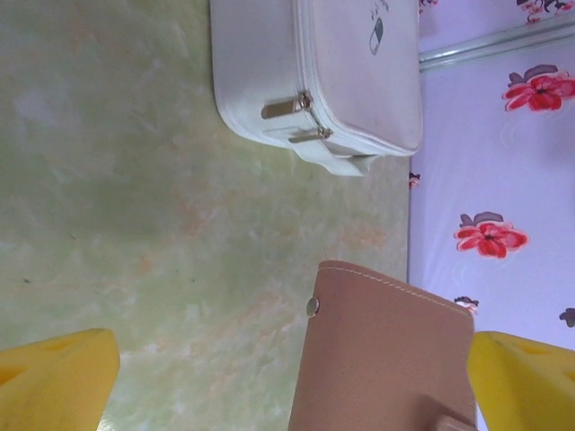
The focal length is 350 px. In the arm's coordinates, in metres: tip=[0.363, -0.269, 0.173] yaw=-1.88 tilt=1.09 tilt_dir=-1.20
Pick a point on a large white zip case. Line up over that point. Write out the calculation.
Large white zip case: pixel (316, 76)
Spot straight below the gripper: (44, 283)
Error right in the picture: about 0.110 m
Error up in the picture: about 0.131 m
Picture right, in the arm's axes = (cos(yaw), sin(yaw)) = (cos(-1.88), sin(-1.88)) = (-0.304, -0.953)
Picture up, in the arm's axes = (-sin(yaw), cos(yaw)) = (0.953, -0.304)
Move = error right * picture right + error up * picture up = 0.110 * (-0.304, -0.953) + 0.131 * (0.953, -0.304) = (0.091, -0.145) m
Target = tip + move = (0.363, -0.269) + (0.091, -0.145) = (0.454, -0.414) m
Distance to move = sqrt(0.091^2 + (-0.145)^2) = 0.171 m
Lined up before moving (within 0.02 m)? 0.171 >= 0.02, so no
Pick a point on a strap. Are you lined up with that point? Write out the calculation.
Strap: pixel (312, 152)
Spot straight below the gripper: (44, 283)
Error right in the picture: about 0.182 m
Error up in the picture: about 0.103 m
Picture right, in the arm's axes = (cos(yaw), sin(yaw)) = (cos(-1.88), sin(-1.88)) = (-0.304, -0.953)
Picture up, in the arm's axes = (-sin(yaw), cos(yaw)) = (0.953, -0.304)
Move = error right * picture right + error up * picture up = 0.182 * (-0.304, -0.953) + 0.103 * (0.953, -0.304) = (0.043, -0.205) m
Target = tip + move = (0.363, -0.269) + (0.043, -0.205) = (0.406, -0.474) m
Distance to move = sqrt(0.043^2 + (-0.205)^2) = 0.209 m
Lined up (within 0.02 m)? 0.209 >= 0.02, so no
